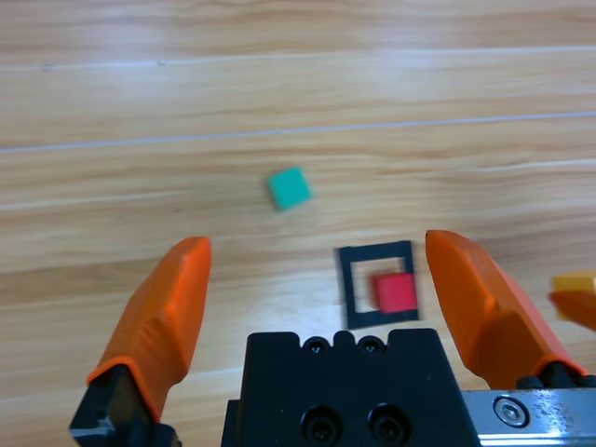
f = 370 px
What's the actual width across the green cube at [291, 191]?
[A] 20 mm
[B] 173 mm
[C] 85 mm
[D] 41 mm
D
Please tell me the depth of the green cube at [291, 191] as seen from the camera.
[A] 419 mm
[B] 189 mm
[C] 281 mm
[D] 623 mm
A
